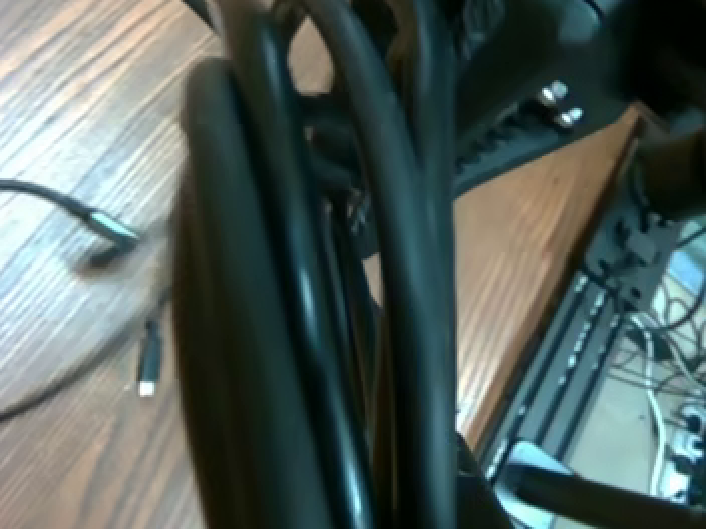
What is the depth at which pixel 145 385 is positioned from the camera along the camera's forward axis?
0.374m

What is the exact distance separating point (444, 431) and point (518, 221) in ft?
1.398

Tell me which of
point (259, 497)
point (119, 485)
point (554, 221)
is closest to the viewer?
point (259, 497)

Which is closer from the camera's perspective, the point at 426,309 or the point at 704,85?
the point at 426,309

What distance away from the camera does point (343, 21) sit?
0.260 ft

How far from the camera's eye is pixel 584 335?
1.524 feet

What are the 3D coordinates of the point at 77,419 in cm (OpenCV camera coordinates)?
(-14.4, 8.1, 36.3)

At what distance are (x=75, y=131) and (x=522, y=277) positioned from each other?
0.306 metres

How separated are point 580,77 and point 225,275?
0.098 metres

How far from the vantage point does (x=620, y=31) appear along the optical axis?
0.388ft

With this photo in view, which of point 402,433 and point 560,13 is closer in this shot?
point 402,433

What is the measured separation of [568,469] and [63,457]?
0.305 m

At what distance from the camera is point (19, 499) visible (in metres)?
0.351

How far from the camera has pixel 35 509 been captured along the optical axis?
1.156 ft

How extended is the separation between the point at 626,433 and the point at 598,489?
50.36 inches

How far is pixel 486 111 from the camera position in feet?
0.428

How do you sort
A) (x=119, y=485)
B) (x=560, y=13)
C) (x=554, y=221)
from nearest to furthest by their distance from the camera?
1. (x=560, y=13)
2. (x=119, y=485)
3. (x=554, y=221)

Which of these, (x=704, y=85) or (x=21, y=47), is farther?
(x=21, y=47)

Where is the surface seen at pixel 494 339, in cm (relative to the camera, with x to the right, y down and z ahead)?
(10.0, 5.3, 45.5)

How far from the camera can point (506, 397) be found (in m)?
0.447

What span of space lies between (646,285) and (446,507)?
46.0cm

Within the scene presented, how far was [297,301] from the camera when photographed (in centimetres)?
6.3

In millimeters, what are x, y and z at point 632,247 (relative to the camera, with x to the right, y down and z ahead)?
(209, -12, 468)
